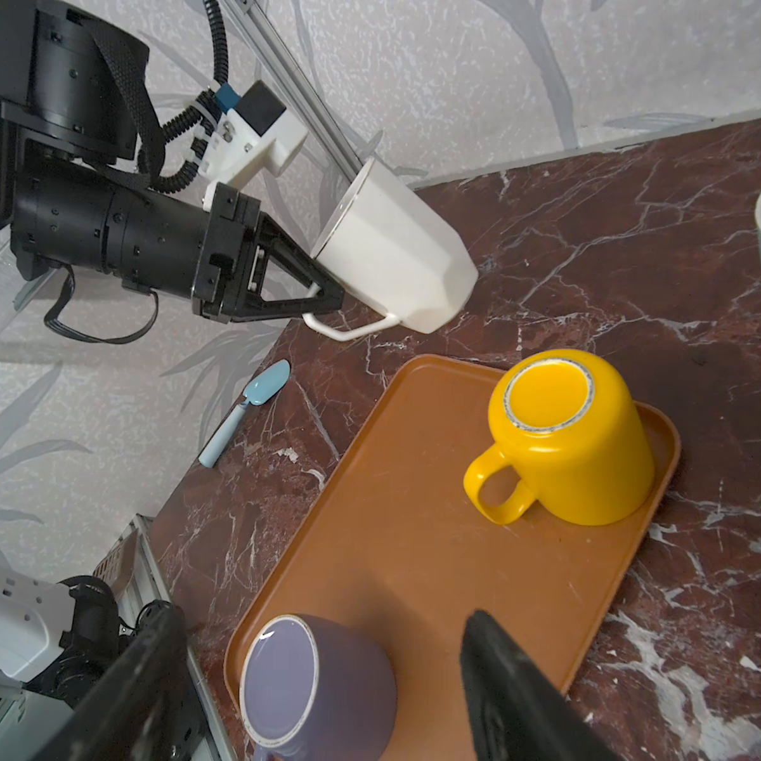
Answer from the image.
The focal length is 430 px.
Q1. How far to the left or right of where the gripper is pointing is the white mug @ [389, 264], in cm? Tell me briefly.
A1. Close to 5.2 cm to the right.

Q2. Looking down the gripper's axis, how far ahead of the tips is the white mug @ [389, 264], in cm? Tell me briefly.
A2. Estimated 23.2 cm.

